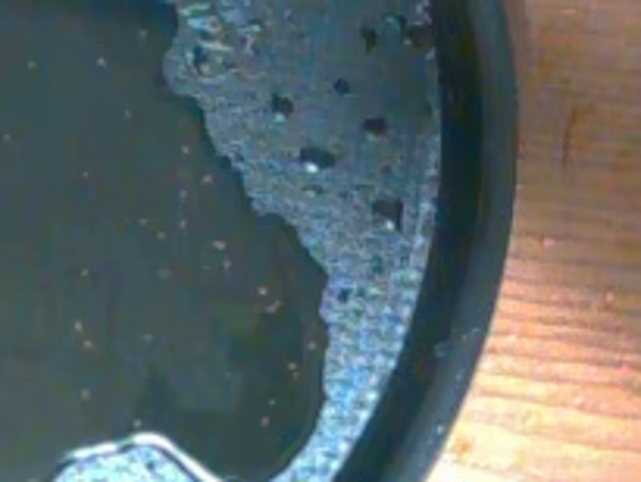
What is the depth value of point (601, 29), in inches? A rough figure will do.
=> 12 inches
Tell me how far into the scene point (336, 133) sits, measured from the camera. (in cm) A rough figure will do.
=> 28 centimetres
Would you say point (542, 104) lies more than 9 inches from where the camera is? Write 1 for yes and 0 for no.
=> 1
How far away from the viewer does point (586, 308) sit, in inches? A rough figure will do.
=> 11 inches
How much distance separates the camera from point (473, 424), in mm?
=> 279 millimetres
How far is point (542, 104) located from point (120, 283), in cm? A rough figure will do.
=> 13 centimetres
